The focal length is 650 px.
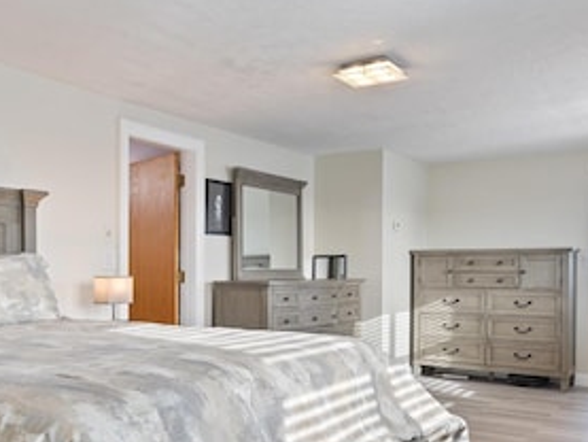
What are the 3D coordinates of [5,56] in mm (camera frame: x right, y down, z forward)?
(-1615, -925, 3564)

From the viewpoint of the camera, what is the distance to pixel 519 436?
15.4ft

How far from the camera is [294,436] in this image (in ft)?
5.52

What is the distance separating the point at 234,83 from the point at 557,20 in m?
1.79

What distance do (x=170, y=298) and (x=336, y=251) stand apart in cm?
232

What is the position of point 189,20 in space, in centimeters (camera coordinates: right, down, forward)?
(-53, -97, 331)

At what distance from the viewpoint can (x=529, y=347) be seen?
6.88 m

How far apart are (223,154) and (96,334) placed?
3.44 meters

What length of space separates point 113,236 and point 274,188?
230 cm

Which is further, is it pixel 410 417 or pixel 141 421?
pixel 410 417

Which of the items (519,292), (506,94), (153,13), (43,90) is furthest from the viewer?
(519,292)

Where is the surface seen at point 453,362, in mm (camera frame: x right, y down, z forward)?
(1600, 1497, 7165)

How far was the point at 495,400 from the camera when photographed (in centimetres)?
605

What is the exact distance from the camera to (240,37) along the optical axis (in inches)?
141

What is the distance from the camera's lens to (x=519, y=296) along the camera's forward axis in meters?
7.00

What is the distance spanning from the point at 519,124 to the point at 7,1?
4370 millimetres

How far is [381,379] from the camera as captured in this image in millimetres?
2260

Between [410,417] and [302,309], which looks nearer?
[410,417]

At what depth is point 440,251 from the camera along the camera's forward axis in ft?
24.0

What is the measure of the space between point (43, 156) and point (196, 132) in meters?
1.67

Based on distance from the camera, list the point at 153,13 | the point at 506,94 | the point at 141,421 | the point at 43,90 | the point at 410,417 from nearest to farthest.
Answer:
1. the point at 141,421
2. the point at 410,417
3. the point at 153,13
4. the point at 43,90
5. the point at 506,94

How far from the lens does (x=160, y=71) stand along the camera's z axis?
4014mm
